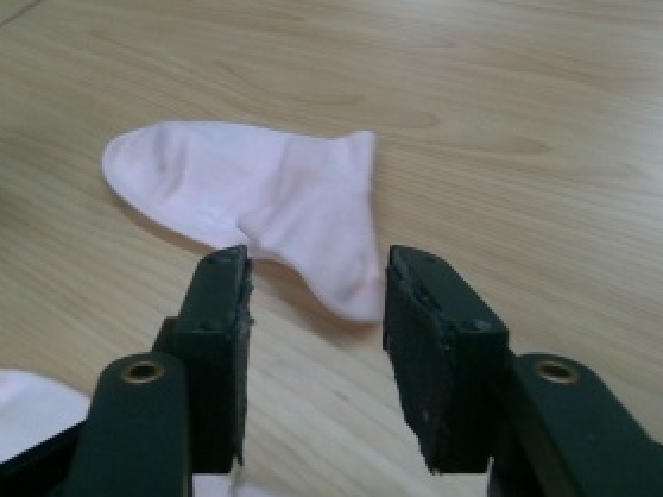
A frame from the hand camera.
Q1. Need depth of point (293, 400) from the camera.
A1. From the lens, point (293, 400) is about 6.8 inches away.

Q2. Need depth of point (626, 258) from the camera.
A2. From the lens, point (626, 258) is about 7.8 inches away.

Q3. Need depth of point (438, 13) from the camera.
A3. From the lens, point (438, 13) is about 12.4 inches away.

Q4. Need depth of point (127, 372) from the camera.
A4. From the lens, point (127, 372) is about 2.6 inches away.

Q5. Need depth of point (155, 67) from the camera.
A5. From the lens, point (155, 67) is about 12.4 inches away.

Q6. Need depth of point (352, 355) from the camera.
A6. From the lens, point (352, 355) is about 7.2 inches away.

Q7. Give me the depth of point (167, 196).
A7. Along the camera's viewing axis, point (167, 196) is 9.2 inches out.

